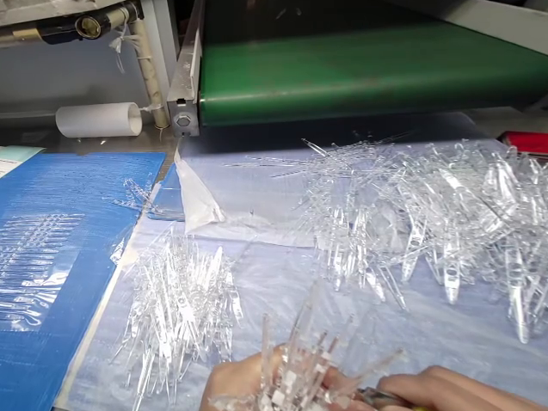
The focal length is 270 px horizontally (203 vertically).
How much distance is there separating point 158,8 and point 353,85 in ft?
1.189

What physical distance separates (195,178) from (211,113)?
13.0 centimetres

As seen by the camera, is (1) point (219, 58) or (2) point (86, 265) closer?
(2) point (86, 265)

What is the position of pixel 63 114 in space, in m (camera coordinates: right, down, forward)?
(-0.417, -0.250, 0.441)

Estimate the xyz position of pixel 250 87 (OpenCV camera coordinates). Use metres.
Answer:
(-0.032, -0.220, 0.388)

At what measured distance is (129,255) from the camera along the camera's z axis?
304 mm

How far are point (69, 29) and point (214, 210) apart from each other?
34.0 centimetres

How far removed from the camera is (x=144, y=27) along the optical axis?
387 mm

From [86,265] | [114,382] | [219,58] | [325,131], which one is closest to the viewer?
[114,382]

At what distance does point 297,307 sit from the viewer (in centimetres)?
29.2

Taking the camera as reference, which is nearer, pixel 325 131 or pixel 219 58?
pixel 219 58

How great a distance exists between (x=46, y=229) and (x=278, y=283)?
0.324m

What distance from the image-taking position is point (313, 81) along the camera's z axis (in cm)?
40.4

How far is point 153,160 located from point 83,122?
19.4cm

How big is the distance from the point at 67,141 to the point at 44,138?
0.284 feet

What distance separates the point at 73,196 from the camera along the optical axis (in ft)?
1.204

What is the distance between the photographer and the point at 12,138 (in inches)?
18.77

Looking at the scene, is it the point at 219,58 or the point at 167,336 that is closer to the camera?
the point at 167,336

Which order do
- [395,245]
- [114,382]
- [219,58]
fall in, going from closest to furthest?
[114,382], [395,245], [219,58]

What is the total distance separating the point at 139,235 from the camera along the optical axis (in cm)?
32.8

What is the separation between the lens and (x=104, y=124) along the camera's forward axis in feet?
1.500

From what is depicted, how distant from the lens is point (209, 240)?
0.336m

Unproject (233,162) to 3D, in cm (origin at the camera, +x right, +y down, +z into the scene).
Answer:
(-6.7, -9.8, 46.7)
